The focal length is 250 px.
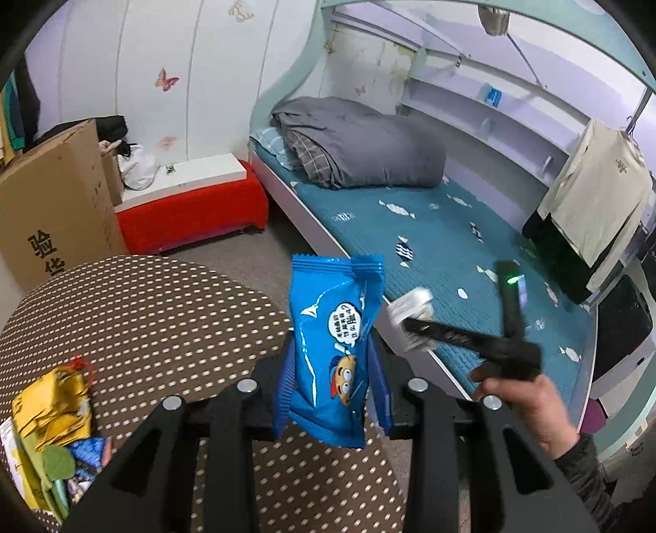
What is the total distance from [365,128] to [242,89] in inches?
28.57

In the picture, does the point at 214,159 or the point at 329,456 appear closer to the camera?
the point at 329,456

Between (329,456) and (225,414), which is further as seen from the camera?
(329,456)

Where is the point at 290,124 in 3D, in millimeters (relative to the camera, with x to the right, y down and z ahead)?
(-195, -741, 1084)

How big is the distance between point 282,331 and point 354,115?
1.303 meters

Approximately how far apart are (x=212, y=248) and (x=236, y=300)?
3.809ft

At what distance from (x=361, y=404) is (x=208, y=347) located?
0.584 feet

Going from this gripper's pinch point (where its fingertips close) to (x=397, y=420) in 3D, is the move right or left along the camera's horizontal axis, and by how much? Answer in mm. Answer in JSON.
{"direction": "right", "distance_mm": 21}

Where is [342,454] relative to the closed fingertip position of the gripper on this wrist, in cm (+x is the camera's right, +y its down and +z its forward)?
(1.0, 11.6, 4.2)

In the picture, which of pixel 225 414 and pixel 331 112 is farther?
pixel 331 112

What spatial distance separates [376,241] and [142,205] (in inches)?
41.03

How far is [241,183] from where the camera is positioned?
1.135 m

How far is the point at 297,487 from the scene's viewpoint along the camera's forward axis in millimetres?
145

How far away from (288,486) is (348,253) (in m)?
0.725

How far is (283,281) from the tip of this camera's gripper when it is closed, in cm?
111.3

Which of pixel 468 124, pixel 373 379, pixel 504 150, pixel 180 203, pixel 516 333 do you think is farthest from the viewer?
pixel 468 124

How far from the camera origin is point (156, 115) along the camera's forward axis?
2.874 ft

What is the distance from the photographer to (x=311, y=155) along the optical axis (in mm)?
958

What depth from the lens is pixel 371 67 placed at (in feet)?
4.202

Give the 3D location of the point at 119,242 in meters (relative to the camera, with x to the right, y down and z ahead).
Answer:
(-0.878, -0.128, 0.771)

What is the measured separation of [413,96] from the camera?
1522mm

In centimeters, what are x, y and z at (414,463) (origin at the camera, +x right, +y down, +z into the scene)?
(2.2, 5.0, 5.0)

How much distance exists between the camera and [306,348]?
11.0 cm

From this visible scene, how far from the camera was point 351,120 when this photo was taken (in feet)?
3.574

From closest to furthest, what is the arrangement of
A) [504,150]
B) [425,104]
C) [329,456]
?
[329,456] < [504,150] < [425,104]

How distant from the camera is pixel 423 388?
0.073 metres

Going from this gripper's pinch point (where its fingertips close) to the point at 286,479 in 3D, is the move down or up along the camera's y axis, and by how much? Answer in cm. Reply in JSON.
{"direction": "down", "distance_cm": 12.9}
